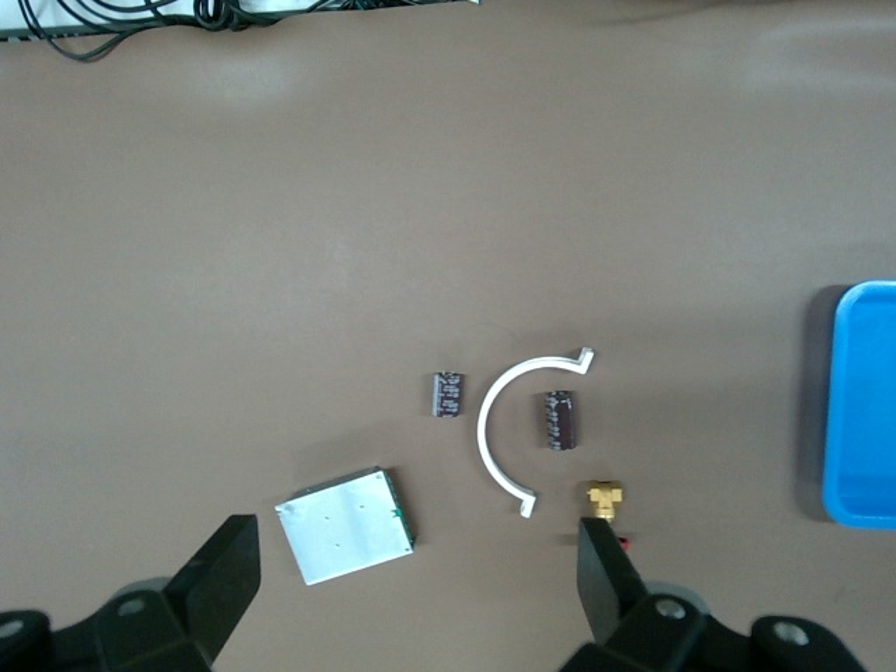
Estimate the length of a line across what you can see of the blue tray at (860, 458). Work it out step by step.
Actual size ≈ 25.7 cm
Edges: (859, 284), (859, 527)
Size in pixels = 527 - 284 = 243 px
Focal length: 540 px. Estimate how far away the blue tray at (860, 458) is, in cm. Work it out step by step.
Distance = focal length × actual size / size in pixels = 540 × 25.7 / 243 = 57.1 cm
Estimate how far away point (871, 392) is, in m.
0.590
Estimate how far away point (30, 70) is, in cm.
62.7
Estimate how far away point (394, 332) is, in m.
0.620
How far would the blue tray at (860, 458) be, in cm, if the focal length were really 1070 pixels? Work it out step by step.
Distance = focal length × actual size / size in pixels = 1070 × 25.7 / 243 = 113.2 cm
